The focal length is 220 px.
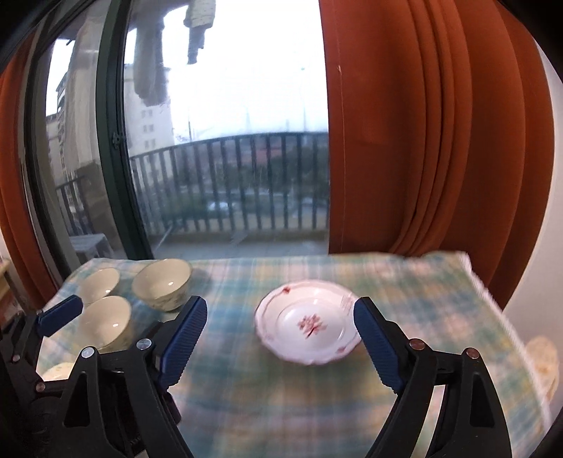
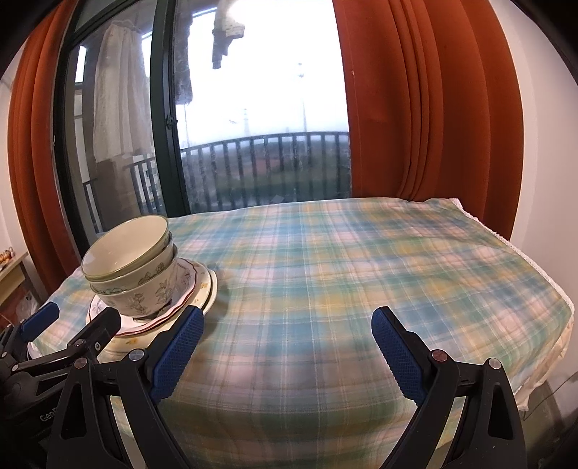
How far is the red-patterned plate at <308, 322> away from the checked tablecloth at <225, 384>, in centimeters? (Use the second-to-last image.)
16.5cm.
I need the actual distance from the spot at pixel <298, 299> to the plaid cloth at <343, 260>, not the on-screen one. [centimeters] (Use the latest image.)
12.7cm.
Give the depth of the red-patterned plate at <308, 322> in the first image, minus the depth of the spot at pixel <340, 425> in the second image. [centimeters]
19.4cm.
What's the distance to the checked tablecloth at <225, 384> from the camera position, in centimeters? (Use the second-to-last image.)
24.4cm.
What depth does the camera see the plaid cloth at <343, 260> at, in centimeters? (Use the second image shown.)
38.2cm.
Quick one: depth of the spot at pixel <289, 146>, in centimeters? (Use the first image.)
53.6cm.
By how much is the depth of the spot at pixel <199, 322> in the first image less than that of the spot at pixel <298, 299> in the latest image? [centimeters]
20.5cm.
